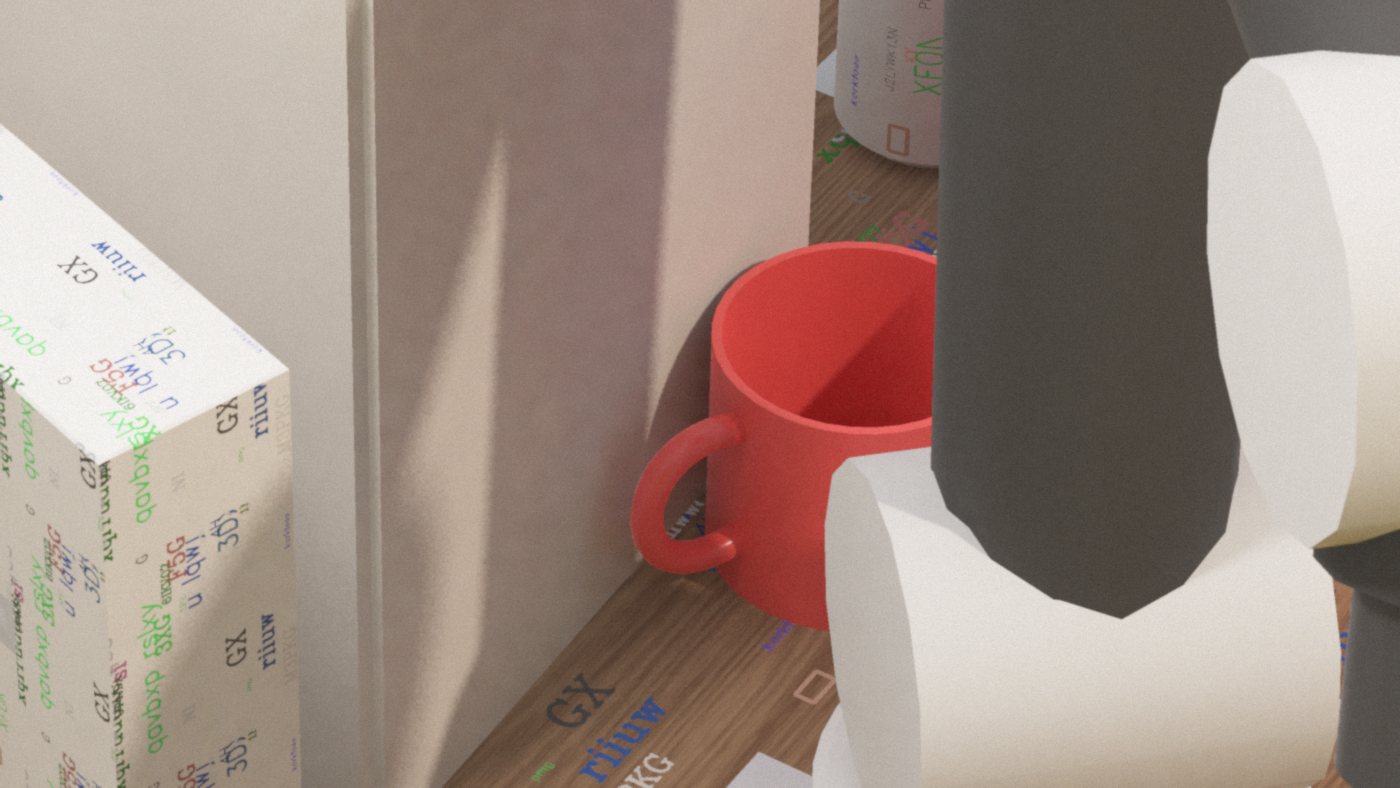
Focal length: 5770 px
The spot at (1302, 185) or the spot at (1184, 637): which one is farther away from the camera?
The spot at (1184, 637)
Quick one: depth of the spot at (1039, 672)?
Around 1.55m
How far is the spot at (1184, 637) located from the spot at (1149, 520)?
Around 0.04m
What's the distance to the spot at (1149, 520) from the camera position?
Around 1.53m
Tell me how far into the scene the spot at (286, 15) sits, measured from the camera.
Around 1.47m
The spot at (1039, 672) to the spot at (217, 280), how far?
Around 0.24m
From the camera, how far is the spot at (995, 635)?
Around 1.54m
Would you say the spot at (217, 280) lies more than 4m from where the camera is?
No
